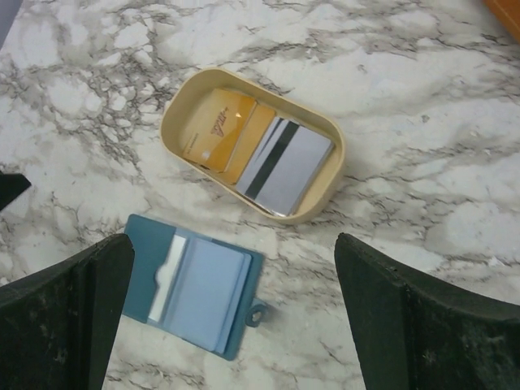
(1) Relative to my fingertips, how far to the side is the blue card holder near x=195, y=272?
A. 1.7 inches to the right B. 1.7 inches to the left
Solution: B. 1.7 inches to the left
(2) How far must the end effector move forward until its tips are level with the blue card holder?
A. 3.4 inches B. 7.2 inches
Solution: A. 3.4 inches
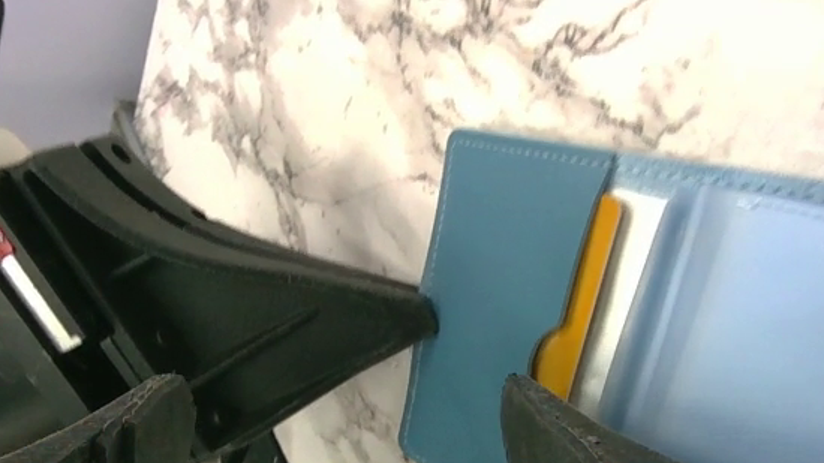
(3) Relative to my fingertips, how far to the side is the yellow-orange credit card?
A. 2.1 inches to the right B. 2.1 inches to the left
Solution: A. 2.1 inches to the right
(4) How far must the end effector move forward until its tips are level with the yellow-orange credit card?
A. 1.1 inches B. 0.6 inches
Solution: B. 0.6 inches
